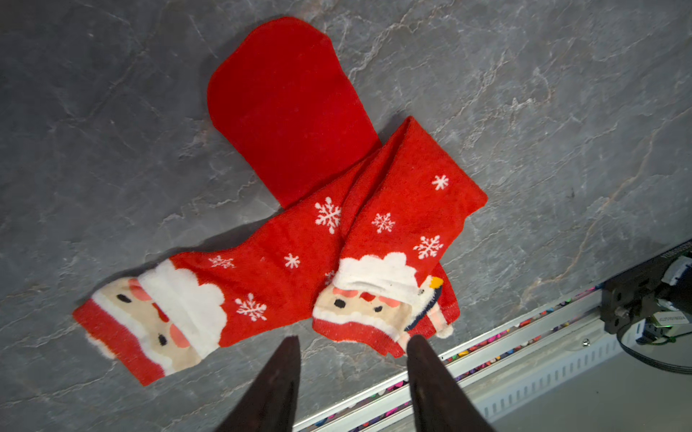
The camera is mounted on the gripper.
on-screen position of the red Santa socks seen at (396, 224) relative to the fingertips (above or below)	Above
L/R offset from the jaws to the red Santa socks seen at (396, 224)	Right by 1.3 in
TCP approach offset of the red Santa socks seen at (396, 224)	3.3 in
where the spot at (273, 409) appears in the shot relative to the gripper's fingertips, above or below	Below
